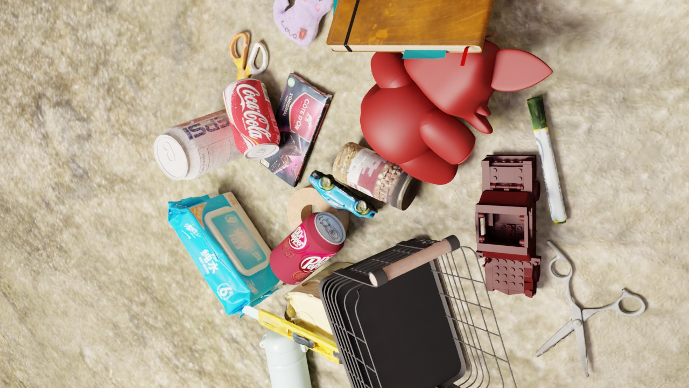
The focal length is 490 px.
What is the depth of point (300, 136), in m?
0.711
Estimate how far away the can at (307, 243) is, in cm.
69.7
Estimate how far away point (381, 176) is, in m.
0.617
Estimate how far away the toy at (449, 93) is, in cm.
53.9
